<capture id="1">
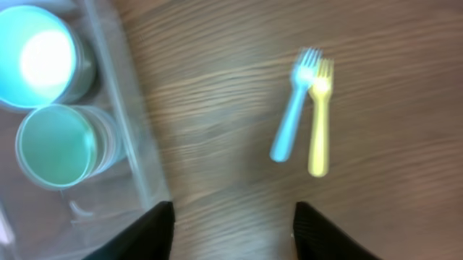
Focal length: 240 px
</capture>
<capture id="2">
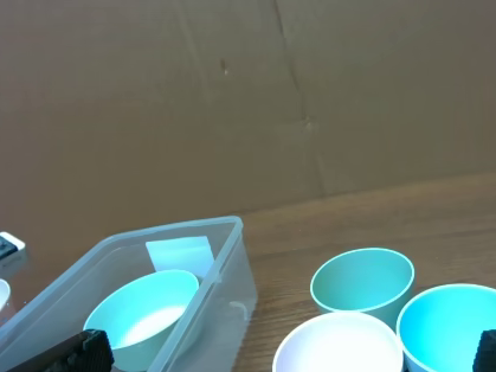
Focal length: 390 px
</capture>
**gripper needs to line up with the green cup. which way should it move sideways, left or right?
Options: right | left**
right

